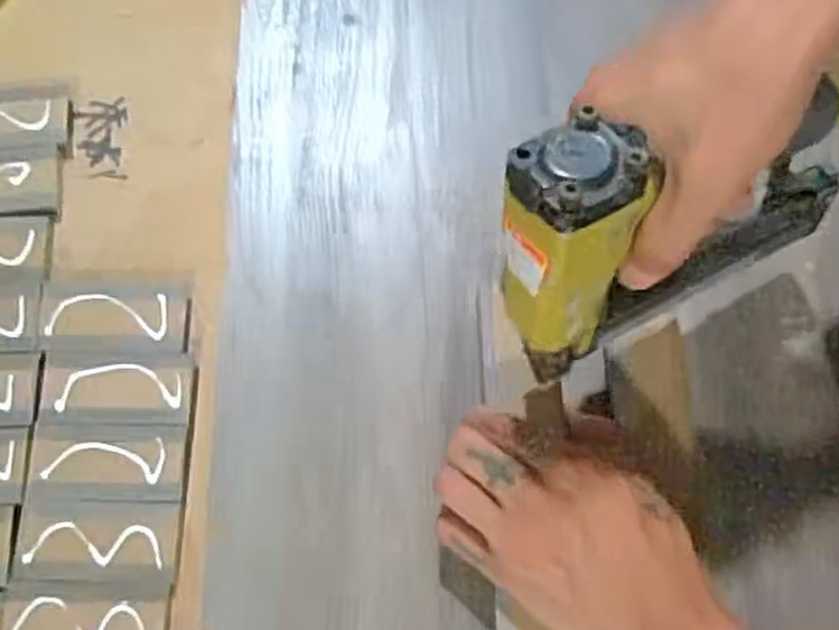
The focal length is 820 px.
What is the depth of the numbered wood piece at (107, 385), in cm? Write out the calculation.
Edge pixels: (41, 387), (193, 391)
Actual span ≈ 8.1 cm
Apparent span = √((193 − 41)² + (391 − 387)²) = 152 px
Distance = focal length × actual span / apparent span = 820 × 8.1 / 152 = 43.7 cm
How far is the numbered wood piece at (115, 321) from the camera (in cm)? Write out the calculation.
Edge pixels: (40, 315), (191, 318)
Actual span ≈ 8.3 cm
Apparent span = √((191 − 40)² + (318 − 315)²) = 151 px
Distance = focal length × actual span / apparent span = 820 × 8.3 / 151 = 45.1 cm
